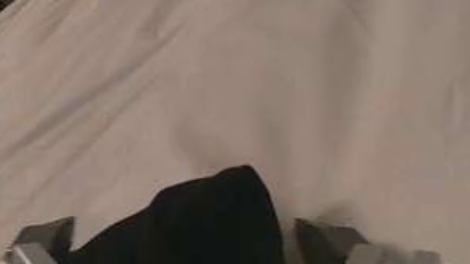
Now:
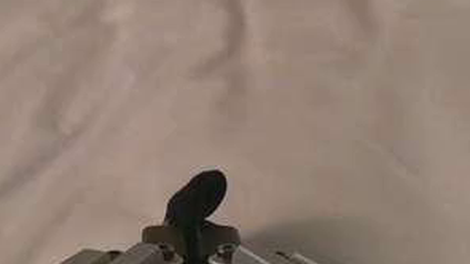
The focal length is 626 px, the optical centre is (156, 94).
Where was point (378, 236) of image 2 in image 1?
[317, 63]
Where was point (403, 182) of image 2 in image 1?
[352, 23]
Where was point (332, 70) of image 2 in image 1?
out of view
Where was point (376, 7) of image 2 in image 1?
out of view
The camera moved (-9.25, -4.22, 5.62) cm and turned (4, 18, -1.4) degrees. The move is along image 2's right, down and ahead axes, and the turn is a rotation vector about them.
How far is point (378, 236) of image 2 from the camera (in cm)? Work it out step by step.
In image 1: (317, 63)
Lens distortion: small
Corrected for the turn = (317, 63) rotated by (-4, -18, 1.4) degrees = (117, 109)
Parallax in x = 117 − 378 = -261 px
Pixels from centre = 117 − 156 = -39 px
Depth = (focal length × move right − pixels from centre × move ahead) ÷ parallax = (626 × (-9.25) − (-39) × 5.62) ÷ (-261) = (-5790.5 − (-219.18)) ÷ (-261) = -5571.32 ÷ (-261) = 21.3 cm
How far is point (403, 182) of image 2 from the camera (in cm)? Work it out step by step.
In image 1: (352, 23)
Lens distortion: small
Corrected for the turn = (352, 23) rotated by (-4, -18, 1.4) degrees = (150, 72)
Parallax in x = 150 − 403 = -253 px
Pixels from centre = 150 − 156 = -6 px
Depth = (focal length × move right − pixels from centre × move ahead) ÷ parallax = (626 × (-9.25) − (-6) × 5.62) ÷ (-253) = (-5790.5 − (-33.72)) ÷ (-253) = -5756.78 ÷ (-253) = 22.8 cm
